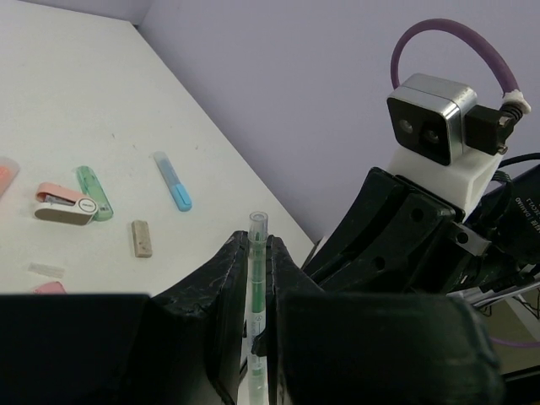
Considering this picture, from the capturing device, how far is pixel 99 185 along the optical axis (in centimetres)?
45.9

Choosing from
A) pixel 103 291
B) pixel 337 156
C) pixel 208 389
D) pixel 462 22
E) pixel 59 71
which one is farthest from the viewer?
pixel 337 156

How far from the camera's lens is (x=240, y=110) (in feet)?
2.606

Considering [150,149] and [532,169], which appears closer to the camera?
[532,169]

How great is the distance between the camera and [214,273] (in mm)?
96

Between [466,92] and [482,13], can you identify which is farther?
[482,13]

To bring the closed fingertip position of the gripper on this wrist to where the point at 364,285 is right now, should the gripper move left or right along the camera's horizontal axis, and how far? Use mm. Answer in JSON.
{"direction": "right", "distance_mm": 57}

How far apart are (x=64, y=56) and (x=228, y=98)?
0.343 m

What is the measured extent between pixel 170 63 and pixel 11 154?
1.693ft

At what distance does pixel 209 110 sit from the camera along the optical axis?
0.825 m

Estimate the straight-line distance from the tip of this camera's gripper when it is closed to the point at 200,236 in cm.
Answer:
41.7

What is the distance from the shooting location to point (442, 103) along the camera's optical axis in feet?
0.557

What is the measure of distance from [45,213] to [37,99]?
207 mm

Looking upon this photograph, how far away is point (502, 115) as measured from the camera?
164 millimetres

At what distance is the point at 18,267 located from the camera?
342 mm

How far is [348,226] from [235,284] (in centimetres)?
12.3

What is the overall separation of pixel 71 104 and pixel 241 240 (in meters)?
0.516

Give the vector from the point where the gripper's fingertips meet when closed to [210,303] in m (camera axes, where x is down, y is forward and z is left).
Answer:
(0.005, -0.078, 0.007)

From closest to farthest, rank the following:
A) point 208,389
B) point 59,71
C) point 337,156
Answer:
point 208,389
point 59,71
point 337,156

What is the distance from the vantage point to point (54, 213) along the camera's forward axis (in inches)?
15.04

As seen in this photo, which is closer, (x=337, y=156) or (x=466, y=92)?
(x=466, y=92)

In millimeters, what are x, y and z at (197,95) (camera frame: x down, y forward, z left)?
(-273, 823, 180)

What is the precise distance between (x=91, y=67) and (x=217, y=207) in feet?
1.120

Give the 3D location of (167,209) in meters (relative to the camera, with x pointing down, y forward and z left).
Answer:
(0.007, 0.532, 0.165)

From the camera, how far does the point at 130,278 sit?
1.382 ft

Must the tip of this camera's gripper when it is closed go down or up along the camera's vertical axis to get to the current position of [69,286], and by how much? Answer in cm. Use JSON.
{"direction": "down", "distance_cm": 7.4}

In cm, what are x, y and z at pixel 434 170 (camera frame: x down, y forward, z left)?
(-2.0, 19.3, -9.6)
